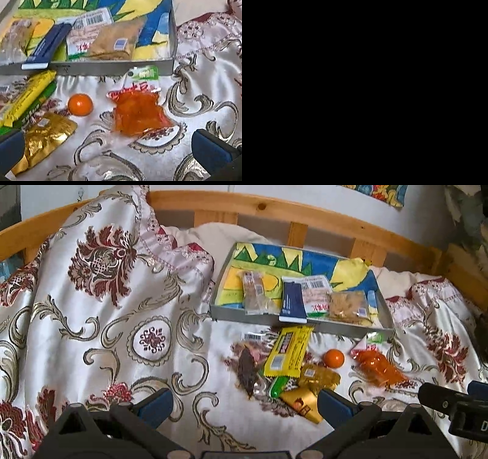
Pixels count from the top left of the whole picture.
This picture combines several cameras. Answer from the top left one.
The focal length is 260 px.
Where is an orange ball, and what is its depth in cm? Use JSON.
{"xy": [80, 104], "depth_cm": 34.5}
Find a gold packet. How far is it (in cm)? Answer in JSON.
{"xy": [46, 136], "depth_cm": 30.9}
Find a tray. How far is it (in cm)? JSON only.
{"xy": [70, 69], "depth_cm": 40.1}
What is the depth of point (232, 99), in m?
0.286
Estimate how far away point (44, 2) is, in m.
0.579
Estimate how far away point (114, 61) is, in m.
0.376
